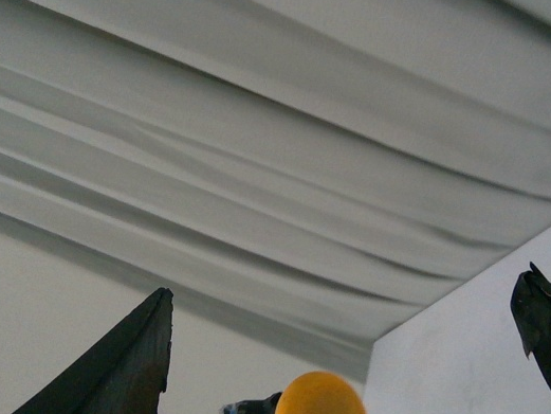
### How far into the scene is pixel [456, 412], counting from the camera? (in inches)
21.5 inches.

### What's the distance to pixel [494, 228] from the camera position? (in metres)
0.504 metres.

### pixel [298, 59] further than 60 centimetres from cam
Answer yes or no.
No.

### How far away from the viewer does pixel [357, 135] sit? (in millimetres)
438 millimetres.

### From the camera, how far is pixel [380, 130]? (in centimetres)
41.0 centimetres.

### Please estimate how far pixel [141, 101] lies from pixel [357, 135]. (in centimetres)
23.5 centimetres.

